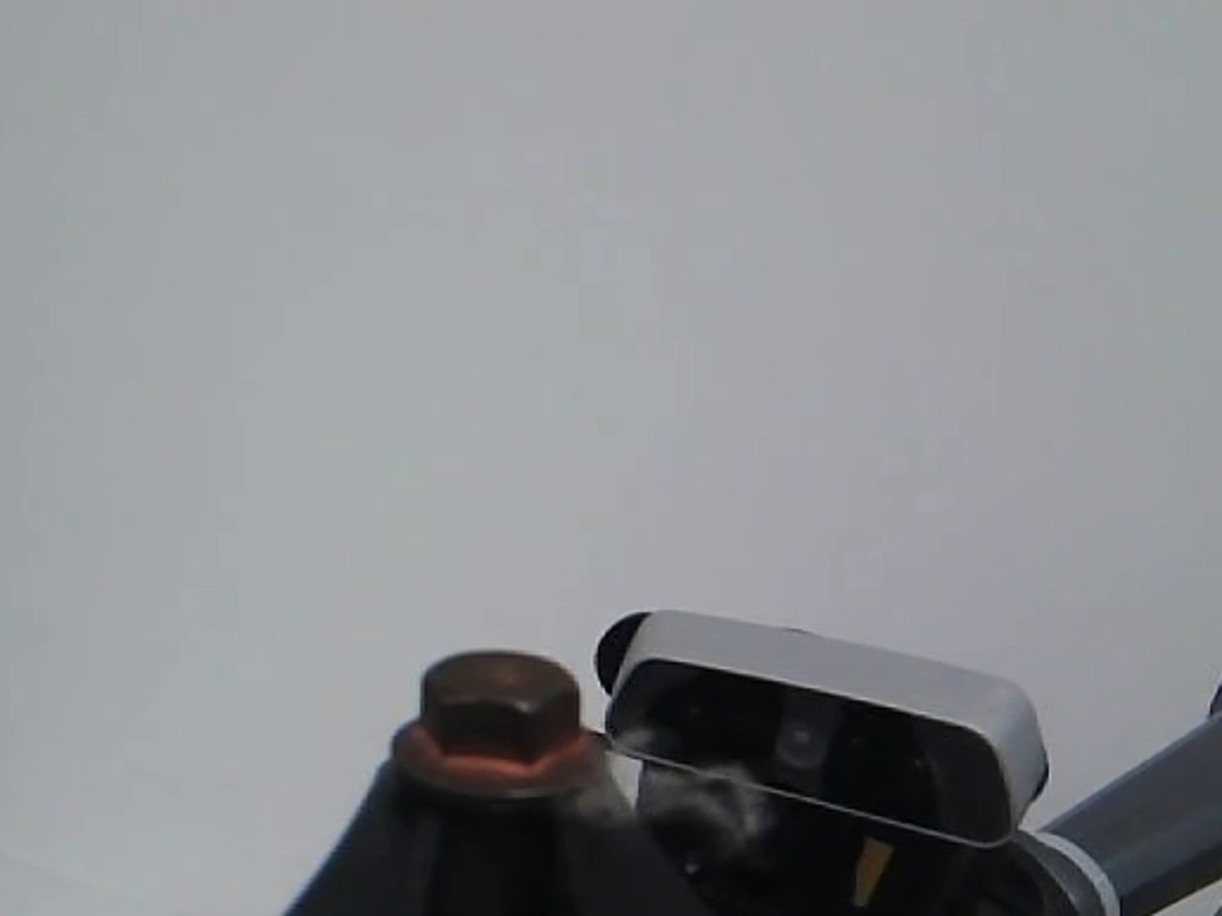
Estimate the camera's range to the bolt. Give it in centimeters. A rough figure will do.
Looks like 10cm.
